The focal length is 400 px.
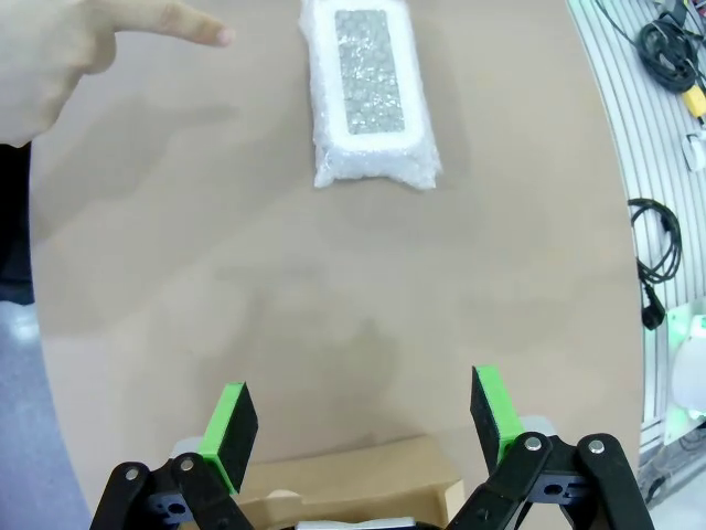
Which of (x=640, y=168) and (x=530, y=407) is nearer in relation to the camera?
(x=530, y=407)

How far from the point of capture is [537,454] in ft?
0.28

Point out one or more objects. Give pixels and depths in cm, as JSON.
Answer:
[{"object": "flat wrapped clock", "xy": [370, 89], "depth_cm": 26.8}]

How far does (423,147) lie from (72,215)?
30.8 cm

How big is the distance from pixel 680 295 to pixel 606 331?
319mm

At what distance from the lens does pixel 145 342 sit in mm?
302

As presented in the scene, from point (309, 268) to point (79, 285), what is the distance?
20.9 cm

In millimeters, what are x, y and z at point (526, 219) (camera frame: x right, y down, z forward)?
(153, -47, 336)

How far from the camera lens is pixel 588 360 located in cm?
34.0

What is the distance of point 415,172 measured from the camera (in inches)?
11.54

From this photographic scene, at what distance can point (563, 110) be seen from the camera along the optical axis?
343 mm

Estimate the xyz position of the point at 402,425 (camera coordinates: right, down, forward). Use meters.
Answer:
(0.039, 0.130, 0.322)

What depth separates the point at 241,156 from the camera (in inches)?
12.31

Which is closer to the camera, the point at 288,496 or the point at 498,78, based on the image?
the point at 288,496

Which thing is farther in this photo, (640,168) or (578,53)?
(640,168)

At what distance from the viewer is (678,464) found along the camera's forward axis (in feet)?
1.77

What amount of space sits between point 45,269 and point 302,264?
9.71 inches

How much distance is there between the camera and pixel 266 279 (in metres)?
0.31
